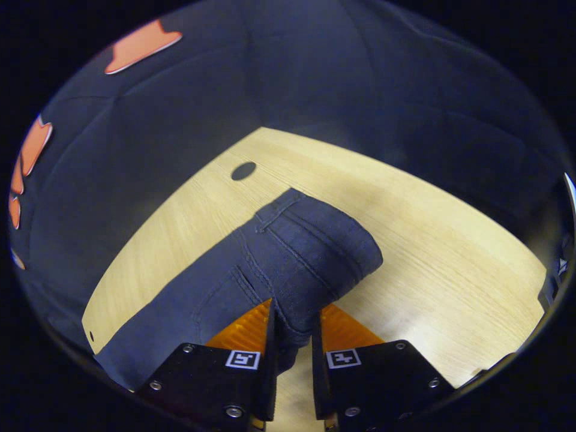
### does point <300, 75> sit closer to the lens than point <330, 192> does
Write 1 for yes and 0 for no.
0

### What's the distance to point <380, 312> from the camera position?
Roughly 5.9 inches.

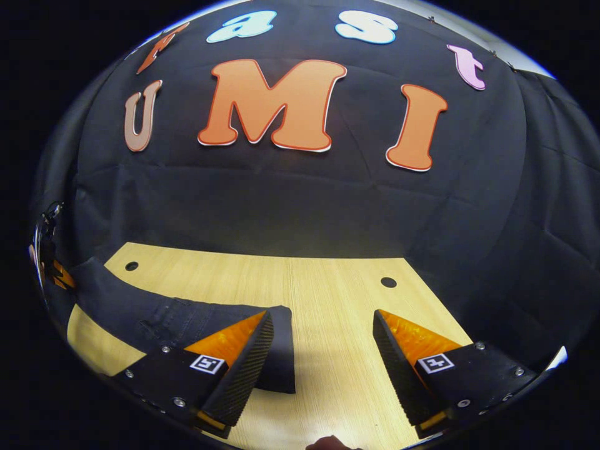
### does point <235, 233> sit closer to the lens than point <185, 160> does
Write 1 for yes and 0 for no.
0

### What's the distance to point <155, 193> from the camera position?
Roughly 20.5 inches.

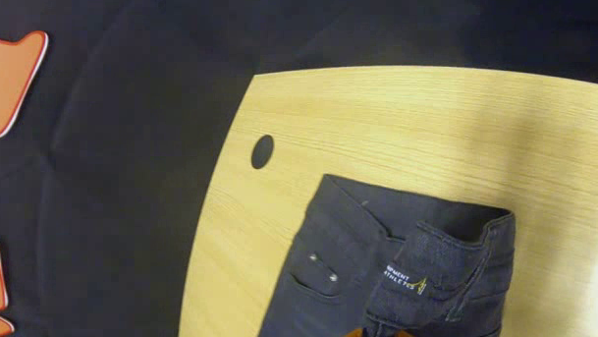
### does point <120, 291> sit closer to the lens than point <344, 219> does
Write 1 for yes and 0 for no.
0

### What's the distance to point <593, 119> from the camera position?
Roughly 6.6 inches.

